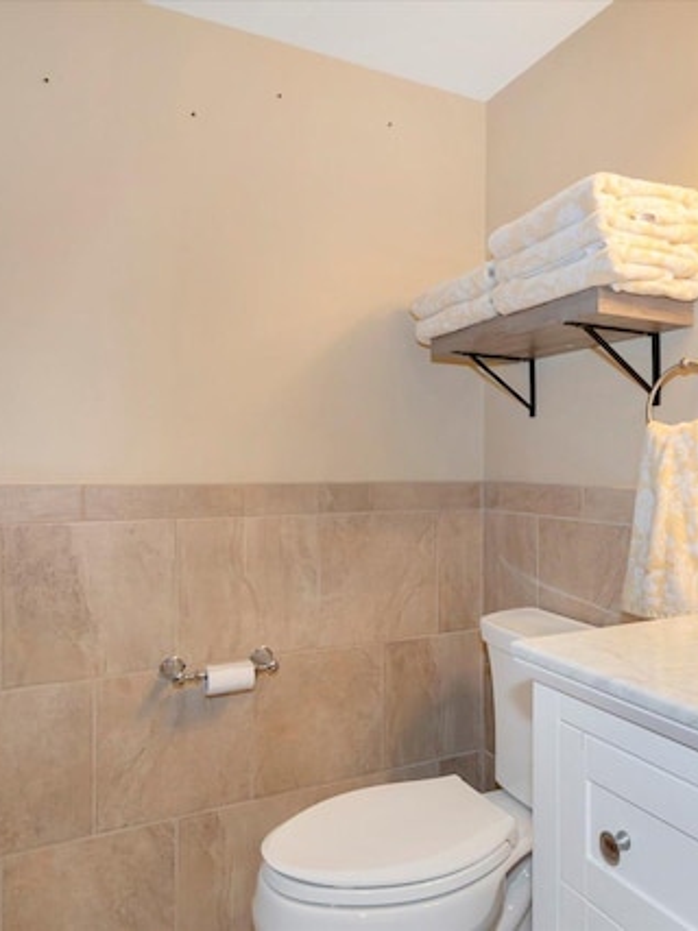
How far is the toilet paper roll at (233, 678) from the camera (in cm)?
166.3
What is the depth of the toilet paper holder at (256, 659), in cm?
165.2
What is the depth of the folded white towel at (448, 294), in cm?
168.1
